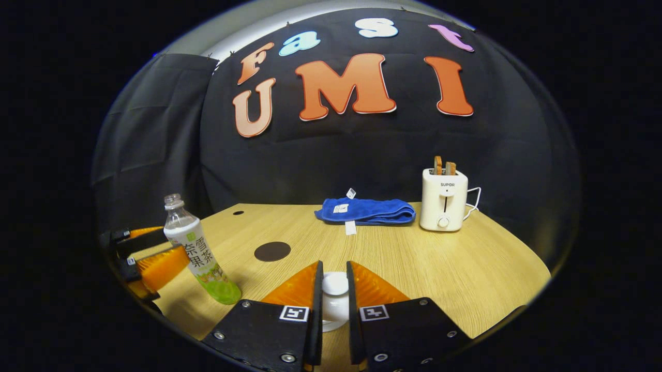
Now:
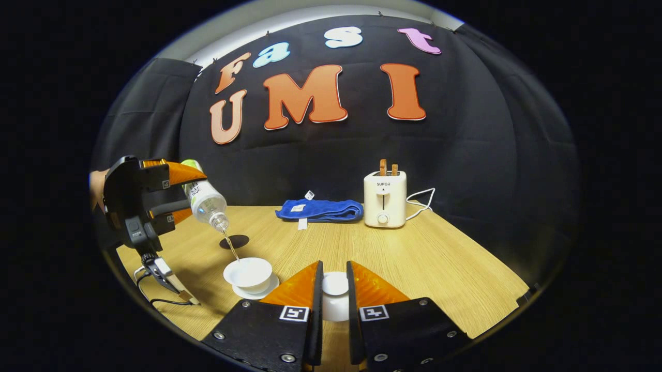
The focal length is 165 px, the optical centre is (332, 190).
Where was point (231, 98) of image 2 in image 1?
[258, 88]
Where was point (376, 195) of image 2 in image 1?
[439, 196]
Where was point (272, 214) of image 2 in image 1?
[310, 215]
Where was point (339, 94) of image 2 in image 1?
[385, 84]
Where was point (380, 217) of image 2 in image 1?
[441, 220]
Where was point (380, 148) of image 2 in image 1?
[429, 143]
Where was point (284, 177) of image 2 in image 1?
[323, 173]
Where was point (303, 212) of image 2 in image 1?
[349, 213]
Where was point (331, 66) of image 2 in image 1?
[372, 55]
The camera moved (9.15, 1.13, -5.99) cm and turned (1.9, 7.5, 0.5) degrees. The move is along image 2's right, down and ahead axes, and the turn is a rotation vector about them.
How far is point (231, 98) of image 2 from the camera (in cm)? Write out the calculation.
In image 1: (258, 88)
Lens distortion: too large to triangulate
Depth ≈ 62.2 cm
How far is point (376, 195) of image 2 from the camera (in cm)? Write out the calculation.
In image 1: (439, 196)
Lens distortion: too large to triangulate
Depth ≈ 42.4 cm
